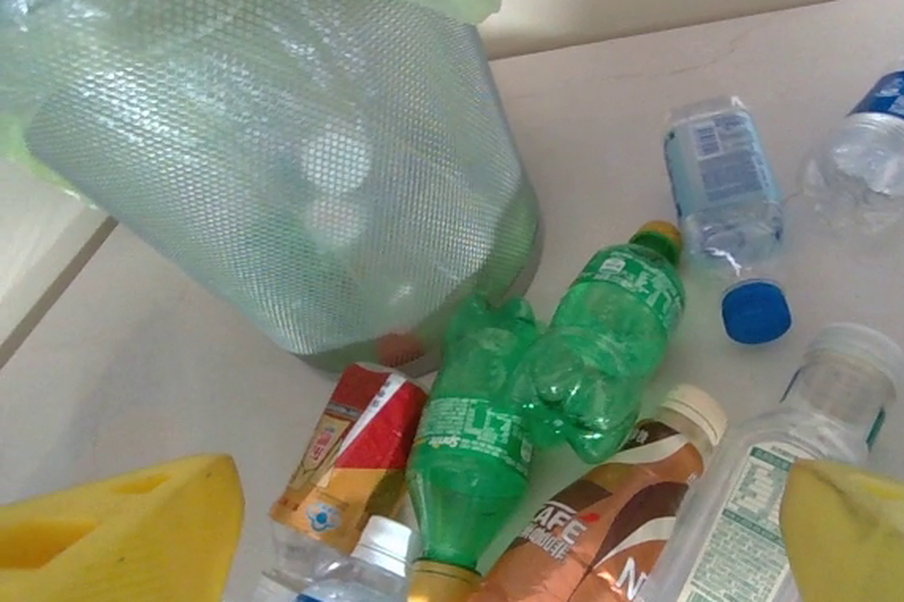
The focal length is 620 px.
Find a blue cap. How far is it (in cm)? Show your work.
Position in the image: (754, 306)
Edge pixels: (724, 319), (787, 304)
Apparent size = √((787 − 724)² + (319 − 304)²) = 65 px
Physical size ≈ 3.1 cm
Depth = focal length × physical size / apparent size = 620 × 3.1 / 65 = 29.6 cm
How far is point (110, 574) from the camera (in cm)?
6.5
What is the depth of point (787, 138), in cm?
42.6
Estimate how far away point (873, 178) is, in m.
0.321
